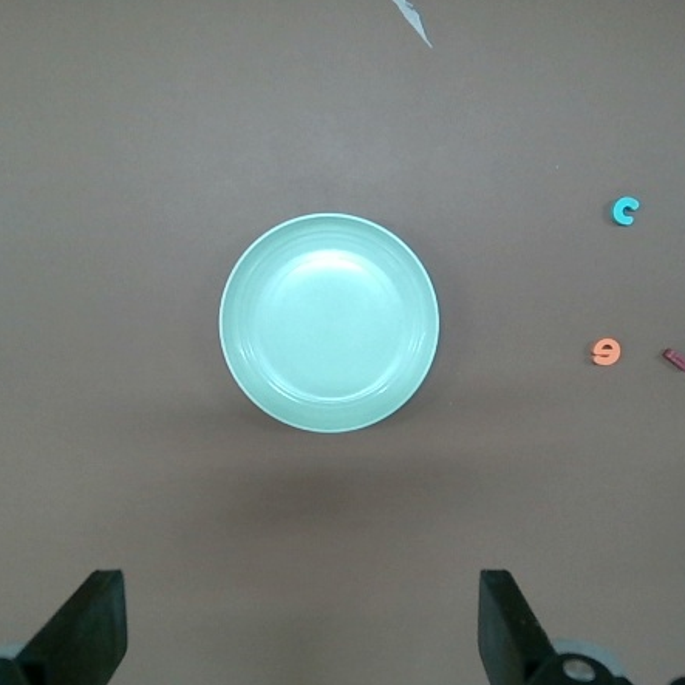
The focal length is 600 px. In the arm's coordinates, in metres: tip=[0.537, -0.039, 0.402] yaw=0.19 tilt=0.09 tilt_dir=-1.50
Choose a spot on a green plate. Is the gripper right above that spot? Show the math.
Green plate: pixel (328, 323)
Spot straight below the gripper: (335, 347)
Gap right in the image ≈ -0.006 m
Gap up in the image ≈ 0.023 m
Image right, in the arm's axes = (cos(yaw), sin(yaw)) = (cos(0.19), sin(0.19)) = (0.982, 0.189)
Image up, in the arm's axes = (-sin(yaw), cos(yaw)) = (-0.189, 0.982)
Move = gap right × image right + gap up × image up = -0.006 × (0.982, 0.189) + 0.023 × (-0.189, 0.982) = (-0.010, 0.021) m
Target = tip + move = (0.537, -0.039) + (-0.010, 0.021) = (0.527, -0.018) m
Length of the move = √((-0.010)² + 0.021²) = 0.023 m
Lined up (within 0.02 m)? 0.023 ≥ 0.02, so no
